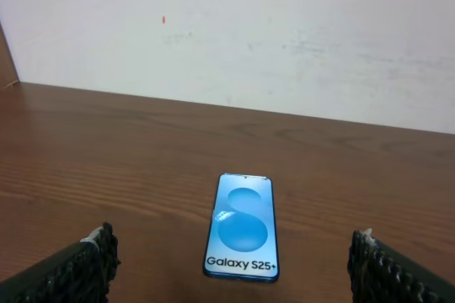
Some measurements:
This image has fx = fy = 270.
(1) How far apart sideways are the gripper tips and the phone @ (242, 227), and in what direction?
Solution: Compared with the fingertips, the phone @ (242, 227) sits off to the side by 0.7 cm to the right.
(2) How far is it, along the gripper's heading, from the fingertips to the phone @ (242, 227)?
Solution: Only counting the approach direction, the phone @ (242, 227) is forward of the fingertip plane by 16.9 cm.
